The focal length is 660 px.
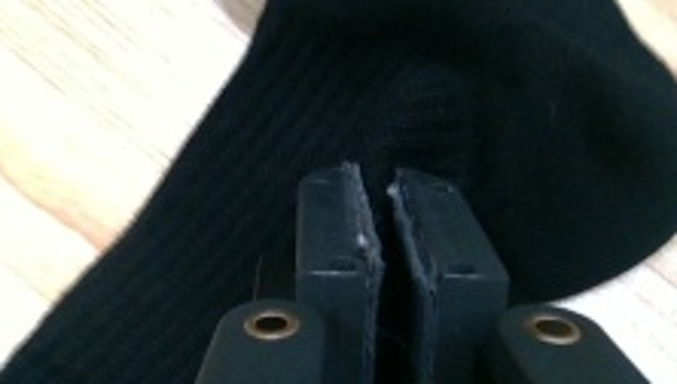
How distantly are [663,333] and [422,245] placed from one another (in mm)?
57

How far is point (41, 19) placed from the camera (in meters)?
0.137

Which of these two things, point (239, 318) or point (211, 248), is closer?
point (239, 318)

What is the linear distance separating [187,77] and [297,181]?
0.038m

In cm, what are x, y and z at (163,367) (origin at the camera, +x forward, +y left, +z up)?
(9.6, 2.6, -2.6)

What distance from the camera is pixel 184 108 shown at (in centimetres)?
12.7

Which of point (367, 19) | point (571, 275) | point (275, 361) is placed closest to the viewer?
point (275, 361)

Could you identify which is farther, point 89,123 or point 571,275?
point 89,123

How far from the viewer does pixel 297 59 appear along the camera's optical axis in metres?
0.122

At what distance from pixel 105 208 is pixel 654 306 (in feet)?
0.325

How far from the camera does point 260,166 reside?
0.363ft

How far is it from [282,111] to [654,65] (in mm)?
75

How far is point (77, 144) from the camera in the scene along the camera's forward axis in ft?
0.411

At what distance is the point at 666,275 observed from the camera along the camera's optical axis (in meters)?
0.119

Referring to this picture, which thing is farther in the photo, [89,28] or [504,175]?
[89,28]

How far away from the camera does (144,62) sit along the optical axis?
0.134 m

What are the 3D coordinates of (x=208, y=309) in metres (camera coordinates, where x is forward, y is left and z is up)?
(0.100, 0.020, -0.018)

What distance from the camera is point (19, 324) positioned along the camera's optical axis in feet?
0.359

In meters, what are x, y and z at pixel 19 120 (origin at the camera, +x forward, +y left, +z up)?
(0.127, 0.062, 0.014)

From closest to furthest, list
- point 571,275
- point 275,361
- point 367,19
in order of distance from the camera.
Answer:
point 275,361 → point 571,275 → point 367,19

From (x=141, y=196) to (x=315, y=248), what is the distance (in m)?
0.043

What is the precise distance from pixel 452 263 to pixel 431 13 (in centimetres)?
6.1

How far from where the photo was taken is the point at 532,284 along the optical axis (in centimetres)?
10.2
